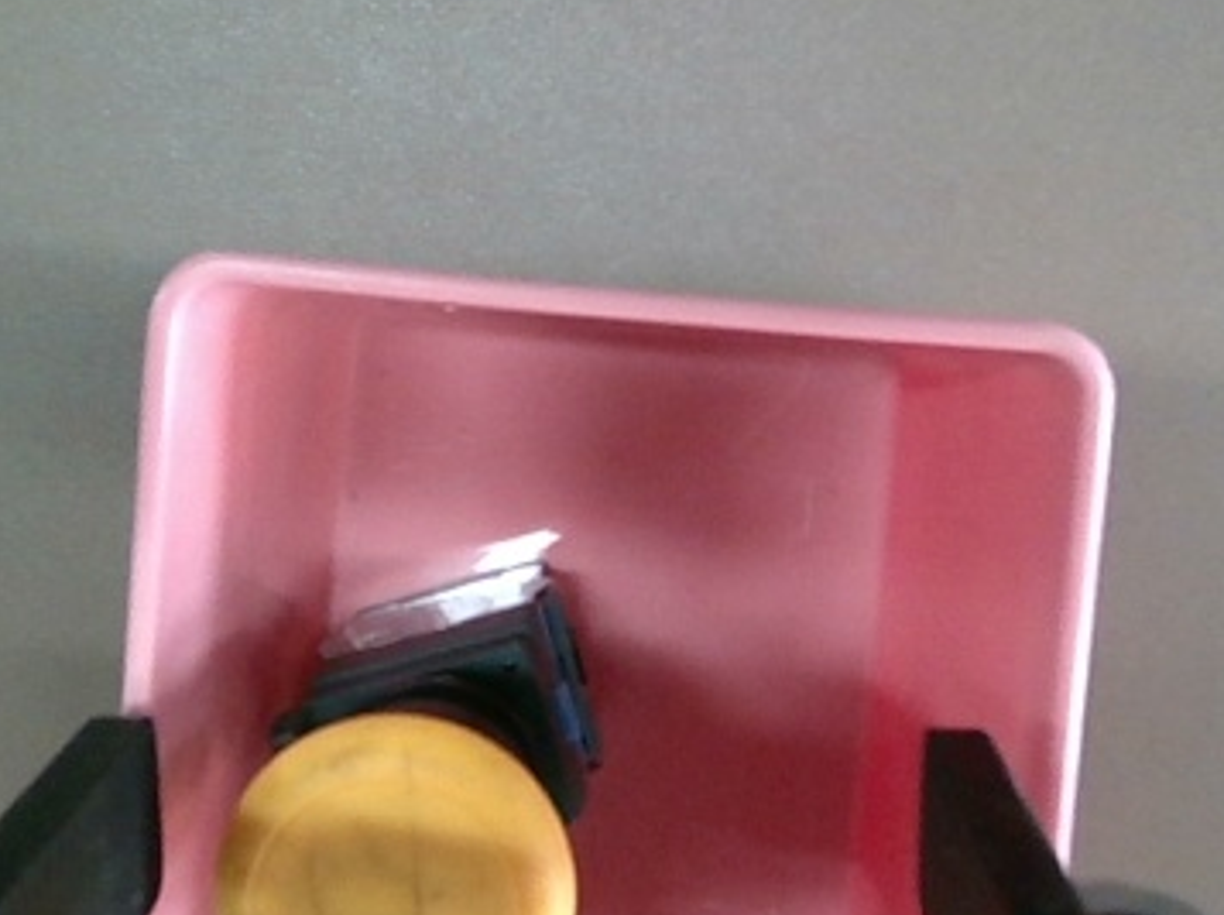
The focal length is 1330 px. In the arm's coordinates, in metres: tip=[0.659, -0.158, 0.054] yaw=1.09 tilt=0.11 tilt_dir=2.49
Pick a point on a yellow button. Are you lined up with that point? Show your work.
Yellow button: at (399, 875)
Going straight down, the gripper lands at: (552, 762)
Offset right in the image ≈ -0.016 m
Offset up in the image ≈ -0.004 m
Image right, in the arm's axes = (cos(yaw), sin(yaw)) = (cos(1.09), sin(1.09)) = (0.462, 0.887)
Image up, in the arm's axes = (-sin(yaw), cos(yaw)) = (-0.887, 0.462)
Move = offset right · image right + offset up · image up = -0.016 · (0.462, 0.887) + (-0.004) · (-0.887, 0.462) = (-0.004, -0.016) m
New position = tip + move = (0.659, -0.158) + (-0.004, -0.016) = (0.655, -0.174) m
Length of the move = √((-0.004)² + (-0.016)²) = 0.016 m
Lined up (within 0.02 m)? 0.016 < 0.02, so yes
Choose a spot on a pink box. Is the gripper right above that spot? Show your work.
Pink box: at (824, 515)
Going straight down, the gripper lands at: (552, 762)
Offset right in the image ≈ 0.043 m
Offset up in the image ≈ 0.019 m
Image right, in the arm's axes = (cos(yaw), sin(yaw)) = (cos(1.09), sin(1.09)) = (0.462, 0.887)
Image up, in the arm's axes = (-sin(yaw), cos(yaw)) = (-0.887, 0.462)
Move = offset right · image right + offset up · image up = 0.043 · (0.462, 0.887) + 0.019 · (-0.887, 0.462) = (0.003, 0.047) m
New position = tip + move = (0.659, -0.158) + (0.003, 0.047) = (0.662, -0.111) m
Length of the move = √(0.003² + 0.047²) = 0.047 m
Lined up (within 0.02 m)? 0.047 ≥ 0.02, so no
